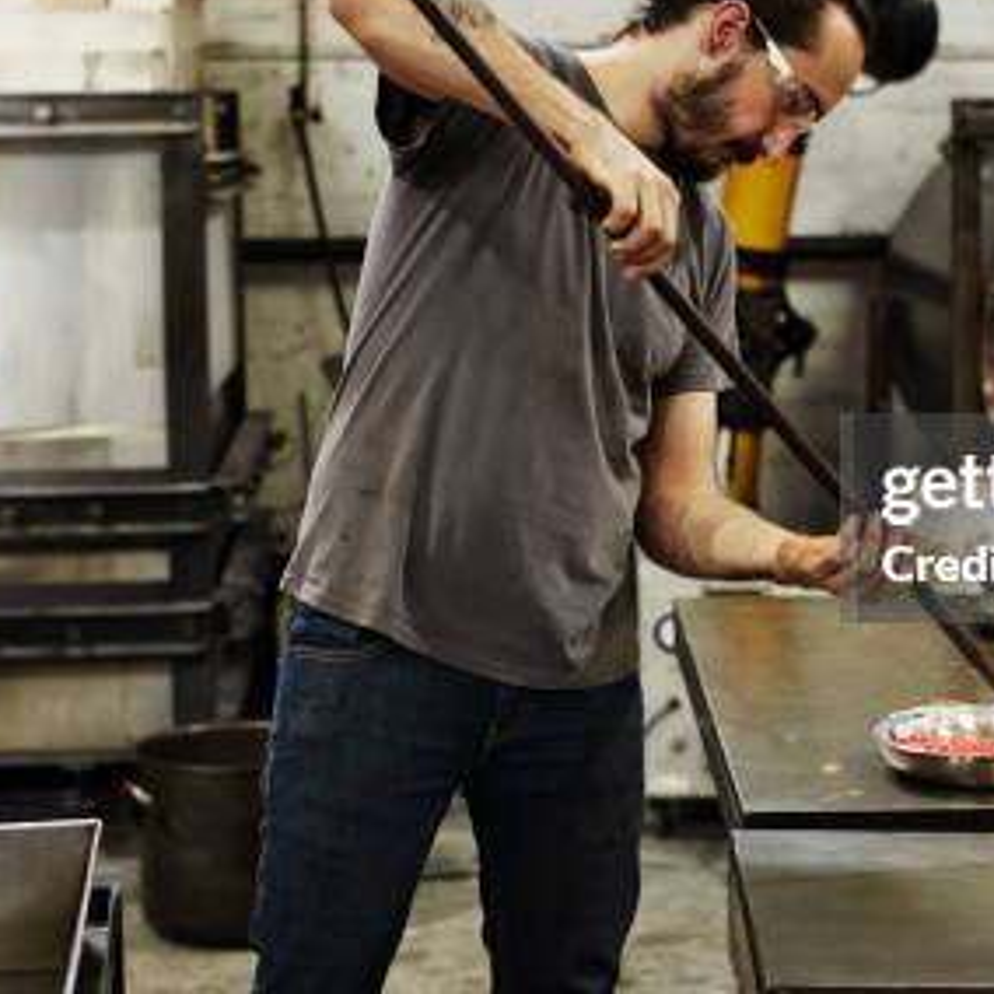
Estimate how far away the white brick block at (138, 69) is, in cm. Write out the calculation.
Edges: (84, 73), (192, 71)
Real span ≈ 24.6 cm
Apparent span = √((192 - 84)² + (73 - 71)²) = 108 px
Focal length ≈ 2280 px
Depth = focal length · real span / apparent span = 2280 · 24.6 / 108 = 519.3 cm
